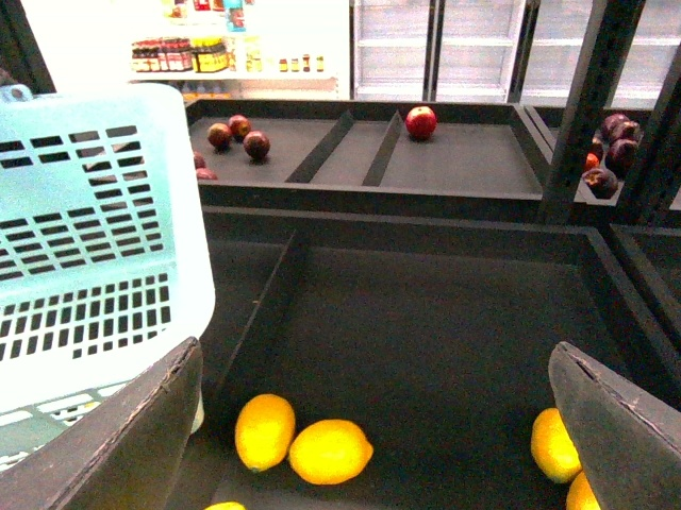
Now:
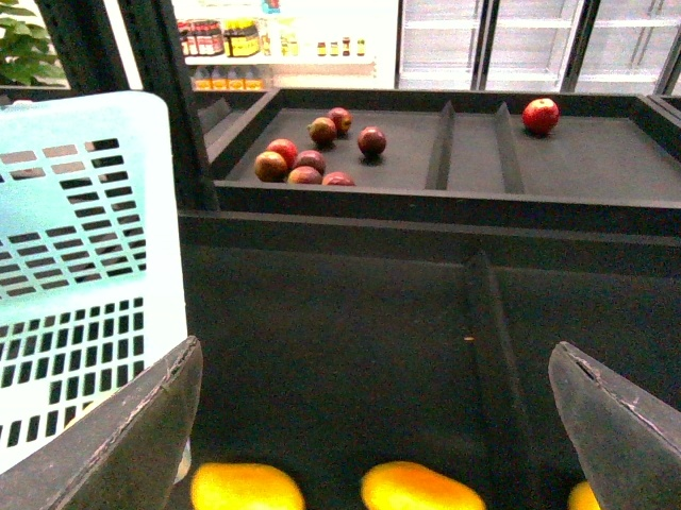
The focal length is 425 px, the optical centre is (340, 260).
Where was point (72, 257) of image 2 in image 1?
[90, 237]
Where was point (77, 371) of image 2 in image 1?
[95, 340]
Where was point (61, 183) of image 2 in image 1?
[83, 166]
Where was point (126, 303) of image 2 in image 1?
[138, 281]
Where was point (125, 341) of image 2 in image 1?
[139, 314]
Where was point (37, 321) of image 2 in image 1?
[57, 297]
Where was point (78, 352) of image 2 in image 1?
[96, 324]
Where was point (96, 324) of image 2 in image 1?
[111, 300]
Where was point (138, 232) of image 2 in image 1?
[151, 214]
